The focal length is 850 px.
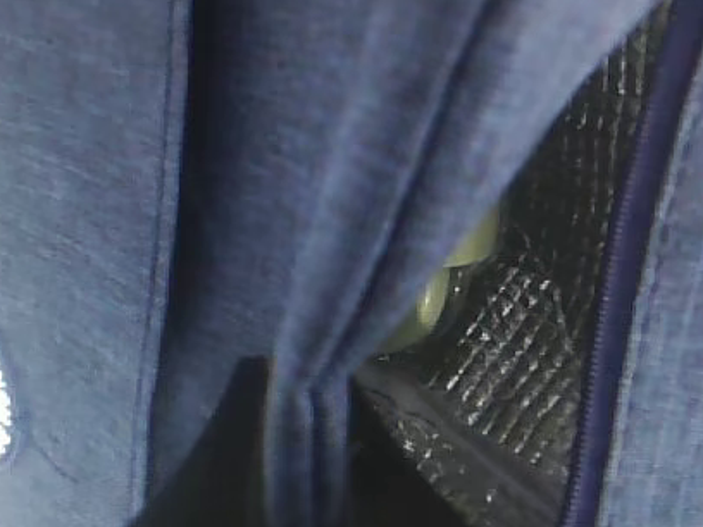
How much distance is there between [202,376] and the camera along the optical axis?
127 mm

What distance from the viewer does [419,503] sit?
0.09 metres

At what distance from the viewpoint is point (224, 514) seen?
81 millimetres

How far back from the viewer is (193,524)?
0.08 meters

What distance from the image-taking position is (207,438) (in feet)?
0.31
